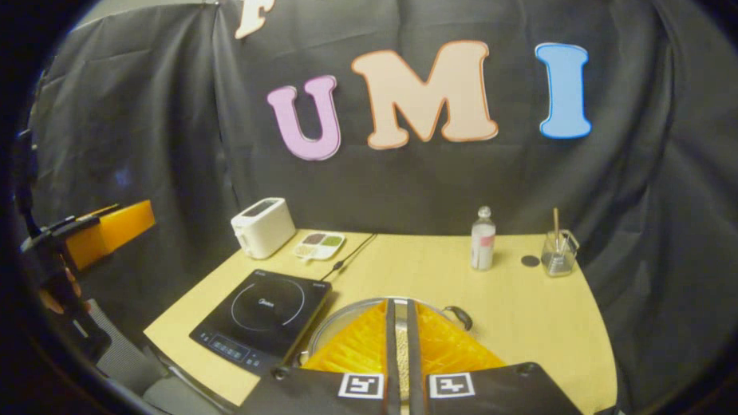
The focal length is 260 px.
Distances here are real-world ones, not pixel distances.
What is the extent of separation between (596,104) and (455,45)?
451mm

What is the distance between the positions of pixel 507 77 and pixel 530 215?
47.4 centimetres

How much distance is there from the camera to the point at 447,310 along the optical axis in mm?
505

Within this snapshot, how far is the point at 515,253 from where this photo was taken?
2.110 feet

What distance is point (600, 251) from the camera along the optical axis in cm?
62.5

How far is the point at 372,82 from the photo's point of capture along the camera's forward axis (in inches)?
25.02

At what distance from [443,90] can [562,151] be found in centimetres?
39.2

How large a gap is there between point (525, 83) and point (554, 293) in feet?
2.021

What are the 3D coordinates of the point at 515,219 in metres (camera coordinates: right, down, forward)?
(0.451, 0.048, 0.698)

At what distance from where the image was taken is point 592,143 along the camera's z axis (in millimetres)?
504

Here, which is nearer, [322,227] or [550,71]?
[550,71]

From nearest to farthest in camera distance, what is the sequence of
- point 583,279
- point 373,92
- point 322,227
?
point 583,279, point 373,92, point 322,227

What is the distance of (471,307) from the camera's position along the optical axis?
19.66 inches

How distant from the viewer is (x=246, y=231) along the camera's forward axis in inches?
30.97

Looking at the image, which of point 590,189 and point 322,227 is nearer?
point 590,189

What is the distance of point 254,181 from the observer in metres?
0.921

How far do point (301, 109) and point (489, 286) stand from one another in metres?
0.782

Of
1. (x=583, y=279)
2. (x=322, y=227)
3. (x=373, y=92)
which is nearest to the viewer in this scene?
(x=583, y=279)

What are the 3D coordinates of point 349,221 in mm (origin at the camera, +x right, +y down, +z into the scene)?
(-68, 56, 897)

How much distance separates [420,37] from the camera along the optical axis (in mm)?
536

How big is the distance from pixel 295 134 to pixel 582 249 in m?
1.075

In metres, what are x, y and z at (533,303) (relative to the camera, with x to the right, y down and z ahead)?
(0.360, 0.254, 0.451)

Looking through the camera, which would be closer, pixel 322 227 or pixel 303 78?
pixel 303 78
